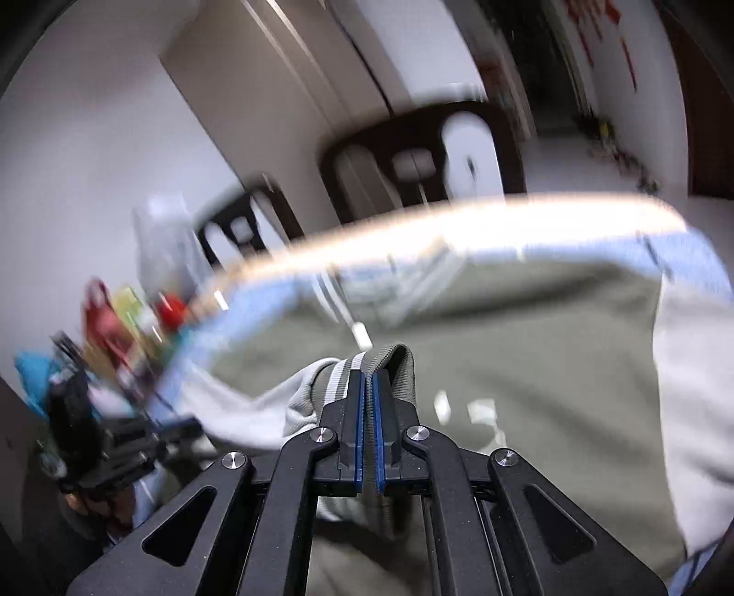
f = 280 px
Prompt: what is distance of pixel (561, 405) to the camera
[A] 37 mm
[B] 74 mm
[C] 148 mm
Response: C

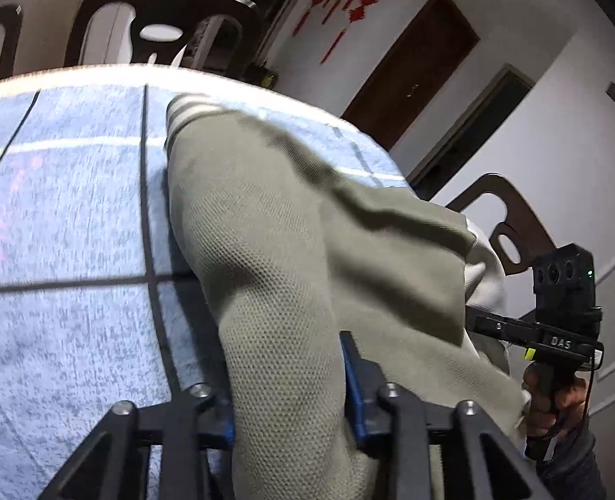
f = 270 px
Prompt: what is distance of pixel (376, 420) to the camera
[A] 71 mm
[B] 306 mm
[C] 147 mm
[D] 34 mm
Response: A

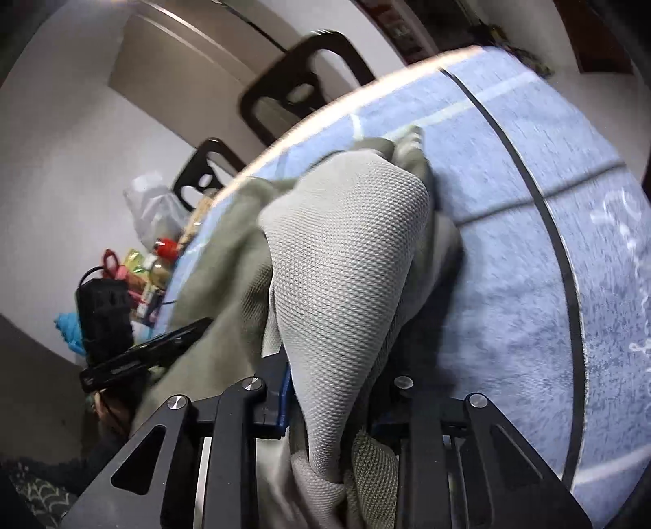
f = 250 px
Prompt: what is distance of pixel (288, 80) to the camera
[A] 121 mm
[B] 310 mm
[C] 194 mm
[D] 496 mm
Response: D

